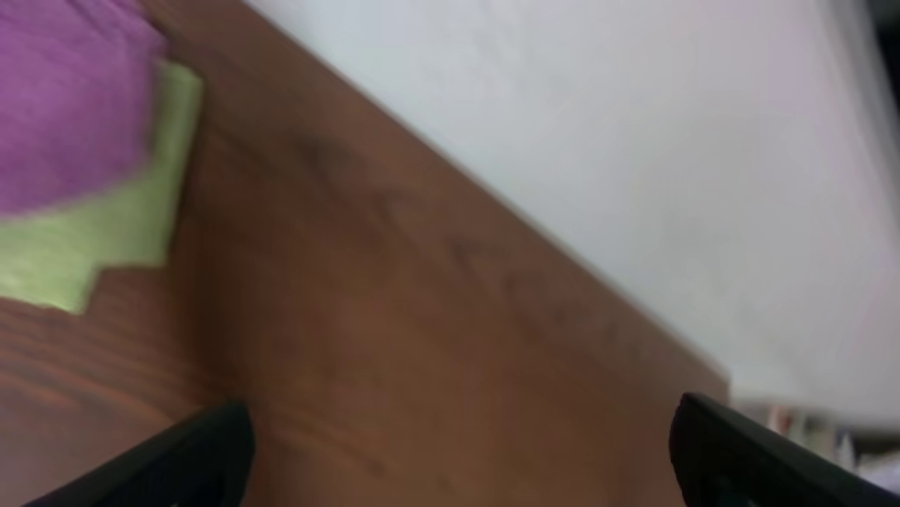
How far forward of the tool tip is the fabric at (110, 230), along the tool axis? around 181 millimeters
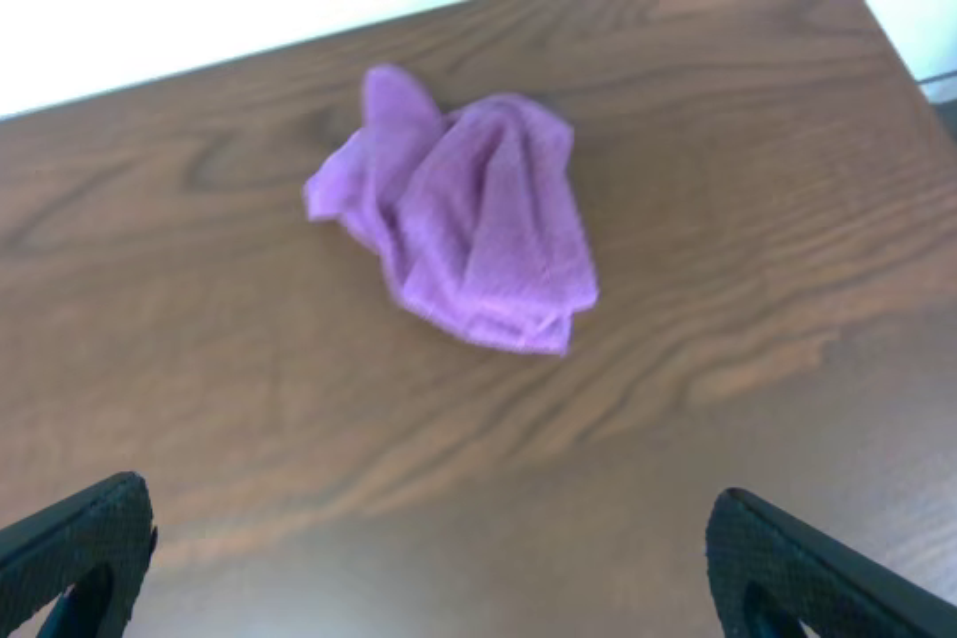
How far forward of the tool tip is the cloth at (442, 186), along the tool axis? around 276 millimeters
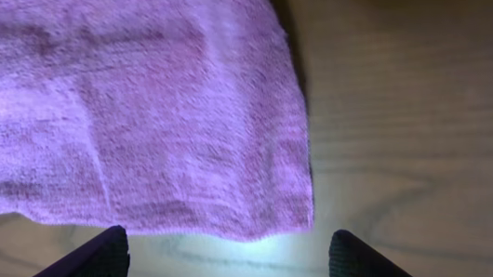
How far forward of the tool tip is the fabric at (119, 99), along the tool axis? around 119 millimeters
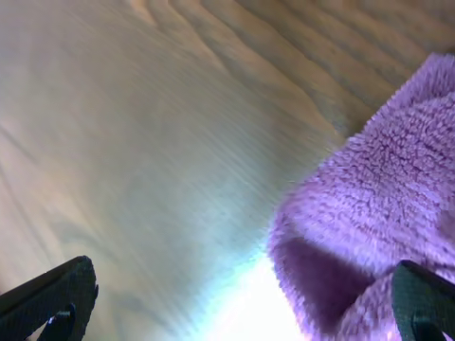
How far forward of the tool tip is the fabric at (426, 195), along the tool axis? around 13 millimeters
